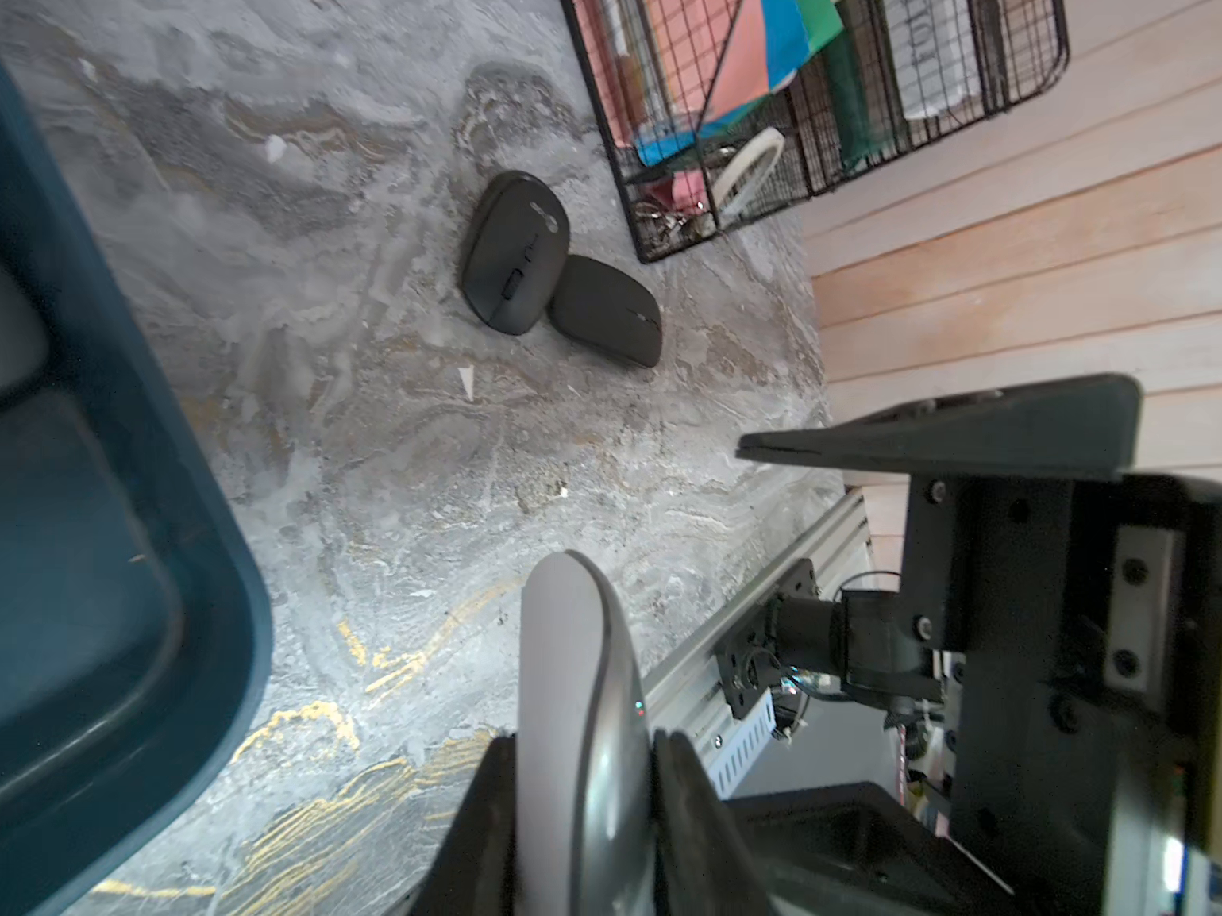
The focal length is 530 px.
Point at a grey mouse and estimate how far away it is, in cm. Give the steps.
Location: (518, 226)
Endpoints: (486, 323), (541, 182)
Apparent span = √((541 − 486)² + (323 − 182)²) = 151 px
Physical span ≈ 8.6 cm
Depth = focal length × physical span ÷ apparent span = 530 × 8.6 ÷ 151 = 30.2 cm
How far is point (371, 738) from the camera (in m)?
0.251
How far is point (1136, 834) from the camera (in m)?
0.112
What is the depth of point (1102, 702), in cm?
11.9
